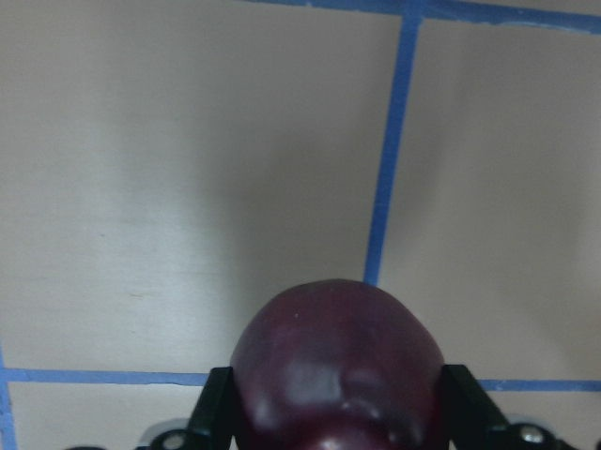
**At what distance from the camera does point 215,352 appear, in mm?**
Approx. 289 millimetres.

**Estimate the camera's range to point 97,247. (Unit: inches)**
Approx. 10.2 inches.

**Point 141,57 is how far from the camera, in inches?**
Approx. 9.0 inches.

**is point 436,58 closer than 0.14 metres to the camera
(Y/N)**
N.

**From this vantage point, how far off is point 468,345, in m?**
Approx. 0.299 metres.

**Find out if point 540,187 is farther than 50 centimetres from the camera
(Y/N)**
N.

